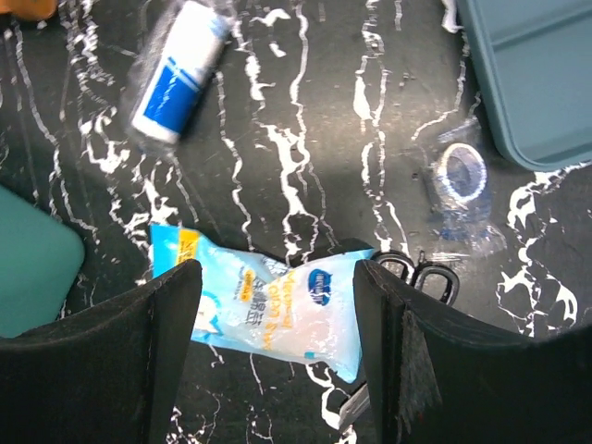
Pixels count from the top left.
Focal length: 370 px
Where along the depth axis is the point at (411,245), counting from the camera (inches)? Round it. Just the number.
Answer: 10
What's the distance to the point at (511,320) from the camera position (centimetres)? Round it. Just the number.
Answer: 25
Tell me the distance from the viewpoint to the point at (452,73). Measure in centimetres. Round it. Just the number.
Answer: 23
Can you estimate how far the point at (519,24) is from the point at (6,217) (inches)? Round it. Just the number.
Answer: 14
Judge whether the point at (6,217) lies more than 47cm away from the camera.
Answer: nope
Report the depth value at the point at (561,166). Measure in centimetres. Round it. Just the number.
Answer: 20
